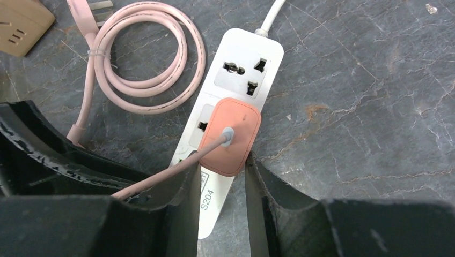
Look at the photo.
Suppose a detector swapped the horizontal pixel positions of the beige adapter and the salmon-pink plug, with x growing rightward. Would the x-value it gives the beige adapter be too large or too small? too large
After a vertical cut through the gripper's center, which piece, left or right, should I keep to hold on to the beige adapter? left
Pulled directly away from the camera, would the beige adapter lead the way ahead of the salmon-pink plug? yes
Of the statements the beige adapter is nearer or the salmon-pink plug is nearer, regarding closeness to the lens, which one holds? the salmon-pink plug is nearer
